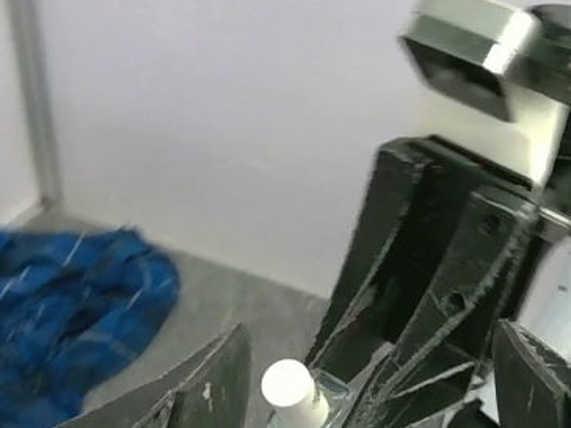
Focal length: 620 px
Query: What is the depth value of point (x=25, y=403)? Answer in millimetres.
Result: 675 millimeters.
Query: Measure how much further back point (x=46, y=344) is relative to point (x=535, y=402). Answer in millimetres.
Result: 664 millimeters.
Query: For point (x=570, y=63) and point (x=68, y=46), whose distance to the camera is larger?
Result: Point (x=68, y=46).
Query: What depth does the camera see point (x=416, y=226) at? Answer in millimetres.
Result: 245 millimeters.
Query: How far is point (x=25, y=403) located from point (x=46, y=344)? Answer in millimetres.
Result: 97 millimeters.
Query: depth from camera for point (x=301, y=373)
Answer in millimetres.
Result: 191 millimeters.
